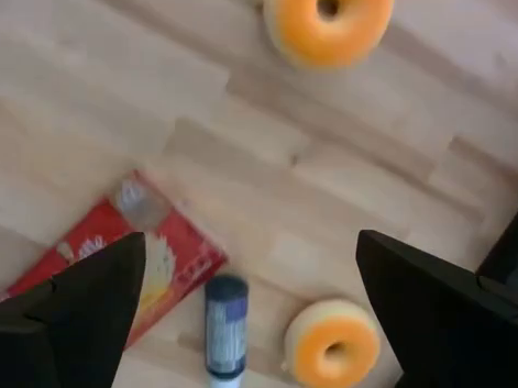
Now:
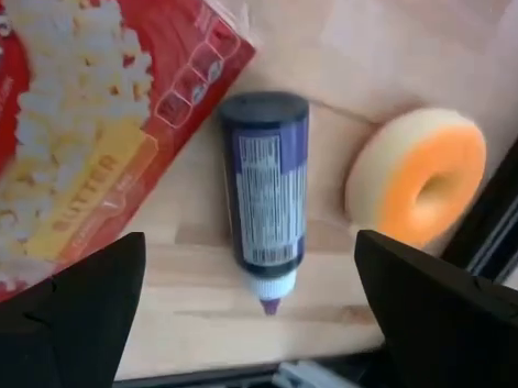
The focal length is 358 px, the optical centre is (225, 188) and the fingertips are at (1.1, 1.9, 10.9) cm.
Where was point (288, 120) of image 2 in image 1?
[234, 296]
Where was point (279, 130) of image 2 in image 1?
[228, 301]
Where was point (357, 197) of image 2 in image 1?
[289, 344]
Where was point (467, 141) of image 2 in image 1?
[359, 328]
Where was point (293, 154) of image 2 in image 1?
[234, 314]
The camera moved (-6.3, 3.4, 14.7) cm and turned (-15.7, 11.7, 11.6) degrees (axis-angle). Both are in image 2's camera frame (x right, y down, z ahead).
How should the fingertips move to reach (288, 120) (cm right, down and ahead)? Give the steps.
Same point in image 1: (234, 296)
Lens distortion: small
Corrected for the turn = (234, 296) rotated by (15.7, -11.7, -11.6) degrees = (173, 199)
Parallax in x = 173 - 288 = -115 px
Pixels from centre = 173 - 225 = -52 px
Depth = (focal length × move right - pixels from centre × move ahead) / parallax = (358 × (-6.3) - (-52) × 14.7) / (-115) = (-2255.4 - (-764.4)) / (-115) = -1491 / (-115) = 13.0 cm
Right of the camera = (x - centre x) × depth / focal length = (288 - 225) × 13.0 / 358 = 2.3 cm
Down from the camera = (y - centre y) × depth / focal length = (120 - 188) × 13.0 / 358 = -2.5 cm
From the fingertips = (right, down, depth) - fingertips = (2.3, -2.5, 13.0) - (1.1, 1.9, 10.9) = (1.2, -4.4, 2.1) cm
Between the fingers? no
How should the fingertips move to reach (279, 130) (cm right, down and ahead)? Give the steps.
Same point in image 1: (228, 301)
Lens distortion: small
Corrected for the turn = (228, 301) rotated by (15.7, -11.7, -11.6) degrees = (168, 205)
Parallax in x = 168 - 279 = -111 px
Pixels from centre = 168 - 225 = -57 px
Depth = (focal length × move right - pixels from centre × move ahead) / parallax = (358 × (-6.3) - (-57) × 14.7) / (-111) = (-2255.4 - (-837.9)) / (-111) = -1417.5 / (-111) = 12.8 cm
Right of the camera = (x - centre x) × depth / focal length = (279 - 225) × 12.8 / 358 = 1.9 cm
Down from the camera = (y - centre y) × depth / focal length = (130 - 188) × 12.8 / 358 = -2.1 cm
From the fingertips = (right, down, depth) - fingertips = (1.9, -2.1, 12.8) - (1.1, 1.9, 10.9) = (0.8, -4.0, 1.9) cm
Between the fingers? no
